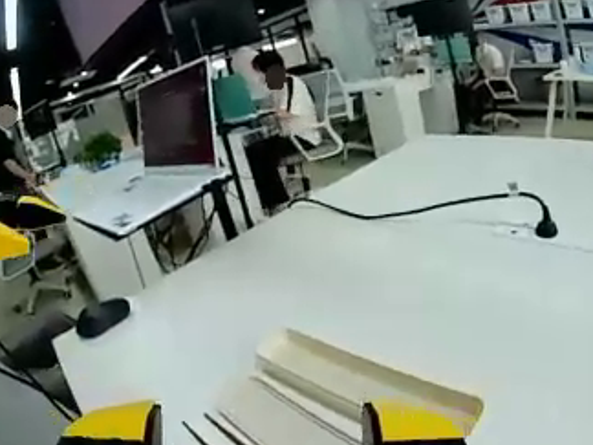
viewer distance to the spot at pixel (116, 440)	3.0 inches
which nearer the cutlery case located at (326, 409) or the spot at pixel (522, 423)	the spot at pixel (522, 423)
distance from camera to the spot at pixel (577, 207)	21.5 inches
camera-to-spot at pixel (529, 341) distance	13.0 inches
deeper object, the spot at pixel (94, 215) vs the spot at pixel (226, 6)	the spot at pixel (226, 6)
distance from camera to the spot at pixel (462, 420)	10.2 inches
